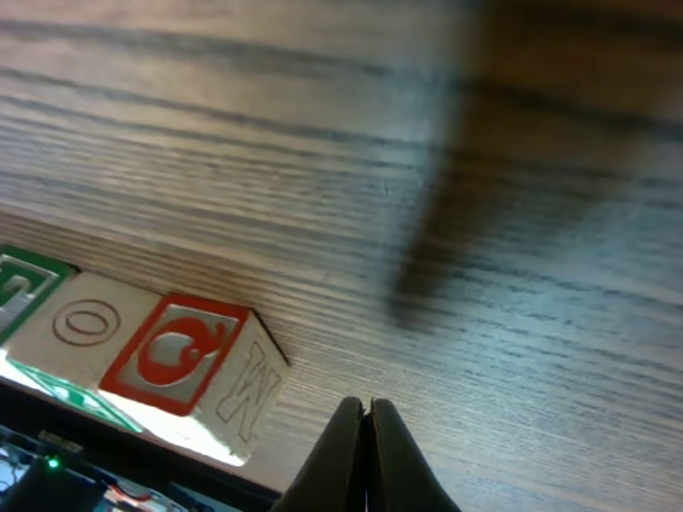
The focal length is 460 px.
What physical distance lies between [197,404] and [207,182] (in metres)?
0.050

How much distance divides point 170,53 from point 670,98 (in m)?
0.061

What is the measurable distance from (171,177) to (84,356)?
6.3 centimetres

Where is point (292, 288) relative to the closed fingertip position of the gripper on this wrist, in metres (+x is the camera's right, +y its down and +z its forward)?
(-0.015, -0.027, 0.007)

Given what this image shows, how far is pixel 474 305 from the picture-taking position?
8.2cm

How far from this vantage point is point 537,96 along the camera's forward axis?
49 mm

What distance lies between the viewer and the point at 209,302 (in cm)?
12.1

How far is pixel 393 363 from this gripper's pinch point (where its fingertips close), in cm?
2.0

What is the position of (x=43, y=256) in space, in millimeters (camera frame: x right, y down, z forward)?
(-89, 0, 142)

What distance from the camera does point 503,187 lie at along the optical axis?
60mm

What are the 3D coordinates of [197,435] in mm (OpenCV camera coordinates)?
(-34, 42, 110)

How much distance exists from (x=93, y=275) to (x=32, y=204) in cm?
2.7

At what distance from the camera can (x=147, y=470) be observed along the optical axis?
0.356m

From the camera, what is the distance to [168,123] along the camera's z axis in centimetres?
7.6

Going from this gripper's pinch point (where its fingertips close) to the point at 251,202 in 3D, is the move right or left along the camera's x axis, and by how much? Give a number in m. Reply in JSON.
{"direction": "left", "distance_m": 0.021}

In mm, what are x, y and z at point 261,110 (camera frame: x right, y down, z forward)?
(-11, -21, 66)

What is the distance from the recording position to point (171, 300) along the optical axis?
0.125m

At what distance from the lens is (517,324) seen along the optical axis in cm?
8.2

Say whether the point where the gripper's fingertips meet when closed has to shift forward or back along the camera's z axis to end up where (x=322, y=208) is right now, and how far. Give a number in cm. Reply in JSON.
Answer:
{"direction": "back", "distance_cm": 1.7}

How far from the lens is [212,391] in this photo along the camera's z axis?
0.349ft

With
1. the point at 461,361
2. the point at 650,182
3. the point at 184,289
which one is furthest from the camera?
the point at 184,289

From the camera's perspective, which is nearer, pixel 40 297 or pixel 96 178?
pixel 96 178

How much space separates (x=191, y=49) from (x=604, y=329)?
0.248 ft

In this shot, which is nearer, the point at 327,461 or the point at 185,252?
the point at 327,461

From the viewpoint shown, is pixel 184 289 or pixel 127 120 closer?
pixel 127 120

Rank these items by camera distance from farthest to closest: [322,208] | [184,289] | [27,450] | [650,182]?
[27,450] → [184,289] → [322,208] → [650,182]
